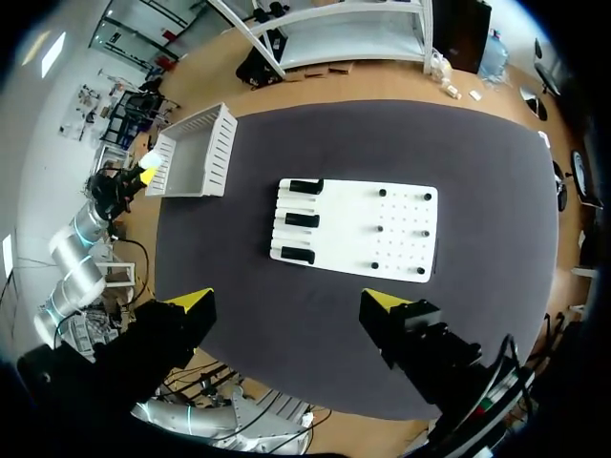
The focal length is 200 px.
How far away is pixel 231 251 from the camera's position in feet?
1.457

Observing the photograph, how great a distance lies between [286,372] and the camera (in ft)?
1.181

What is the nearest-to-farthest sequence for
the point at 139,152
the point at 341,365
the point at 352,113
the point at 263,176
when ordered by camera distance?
1. the point at 341,365
2. the point at 352,113
3. the point at 263,176
4. the point at 139,152

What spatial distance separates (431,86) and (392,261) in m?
1.374

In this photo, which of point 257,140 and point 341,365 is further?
point 257,140

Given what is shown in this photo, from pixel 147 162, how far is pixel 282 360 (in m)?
0.523

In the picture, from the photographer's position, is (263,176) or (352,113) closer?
(352,113)

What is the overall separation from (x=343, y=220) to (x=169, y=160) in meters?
0.629

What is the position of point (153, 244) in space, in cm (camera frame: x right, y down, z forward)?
(-169.7, 26.6, 200.5)

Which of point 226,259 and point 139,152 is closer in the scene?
point 226,259

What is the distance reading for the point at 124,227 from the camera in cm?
252.7

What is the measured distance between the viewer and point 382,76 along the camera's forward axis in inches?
40.50

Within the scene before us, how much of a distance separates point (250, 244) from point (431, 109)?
479mm

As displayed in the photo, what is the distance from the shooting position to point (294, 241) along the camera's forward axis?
375mm

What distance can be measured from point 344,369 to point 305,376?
8.8 centimetres

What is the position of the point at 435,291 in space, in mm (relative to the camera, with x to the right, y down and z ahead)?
(240, 116, 265)

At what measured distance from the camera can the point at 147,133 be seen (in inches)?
90.26

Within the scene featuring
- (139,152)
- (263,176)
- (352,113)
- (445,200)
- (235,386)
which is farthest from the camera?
(139,152)

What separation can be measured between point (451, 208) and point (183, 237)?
25.34 inches

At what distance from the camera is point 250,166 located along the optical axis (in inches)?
17.53

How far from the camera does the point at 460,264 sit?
0.250 metres

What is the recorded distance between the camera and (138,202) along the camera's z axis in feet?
7.532

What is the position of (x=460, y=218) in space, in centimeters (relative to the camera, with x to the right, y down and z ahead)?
(28.4, -0.6, 25.7)
